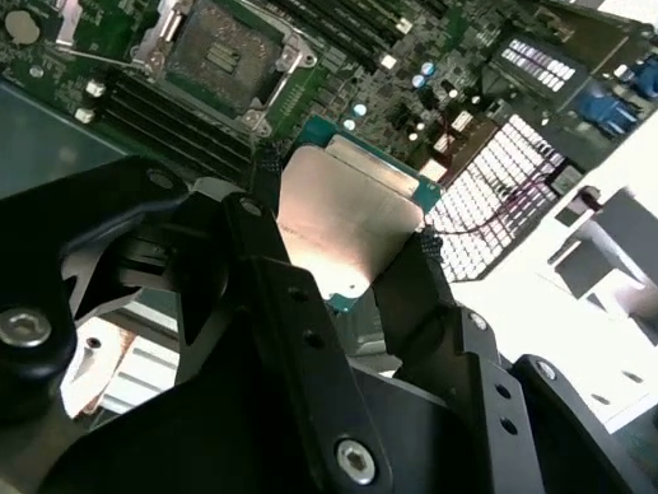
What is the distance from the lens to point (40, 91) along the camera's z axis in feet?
1.066

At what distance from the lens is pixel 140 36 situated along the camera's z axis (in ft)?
1.017

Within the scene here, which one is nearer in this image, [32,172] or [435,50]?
[32,172]

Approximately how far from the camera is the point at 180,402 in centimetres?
6.7

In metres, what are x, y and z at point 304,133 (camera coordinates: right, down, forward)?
(-0.007, -0.030, 0.135)

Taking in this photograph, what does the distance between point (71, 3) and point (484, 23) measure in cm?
23.8

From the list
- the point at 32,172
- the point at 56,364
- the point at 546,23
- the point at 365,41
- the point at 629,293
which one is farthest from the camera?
the point at 629,293

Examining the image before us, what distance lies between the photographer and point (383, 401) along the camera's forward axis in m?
0.084

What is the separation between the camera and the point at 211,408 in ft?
0.223

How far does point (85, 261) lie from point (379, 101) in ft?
0.929

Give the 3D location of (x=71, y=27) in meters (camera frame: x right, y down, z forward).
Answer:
(-0.137, -0.118, 0.261)

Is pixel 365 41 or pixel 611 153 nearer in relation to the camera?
pixel 611 153

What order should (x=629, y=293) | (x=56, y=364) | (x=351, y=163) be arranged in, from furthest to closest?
(x=629, y=293) → (x=351, y=163) → (x=56, y=364)

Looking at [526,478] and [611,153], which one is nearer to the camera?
[526,478]

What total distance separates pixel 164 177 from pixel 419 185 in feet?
0.231

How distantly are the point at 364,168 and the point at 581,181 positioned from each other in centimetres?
11.6

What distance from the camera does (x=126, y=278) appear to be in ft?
0.323

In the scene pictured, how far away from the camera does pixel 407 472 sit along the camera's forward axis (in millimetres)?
73

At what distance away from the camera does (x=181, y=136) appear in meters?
0.344

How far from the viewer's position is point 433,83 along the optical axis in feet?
1.095

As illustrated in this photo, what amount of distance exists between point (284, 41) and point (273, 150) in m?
0.200

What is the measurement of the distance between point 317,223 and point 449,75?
0.229m

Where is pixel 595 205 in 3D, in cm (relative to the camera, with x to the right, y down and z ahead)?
(10.8, -1.7, 21.0)
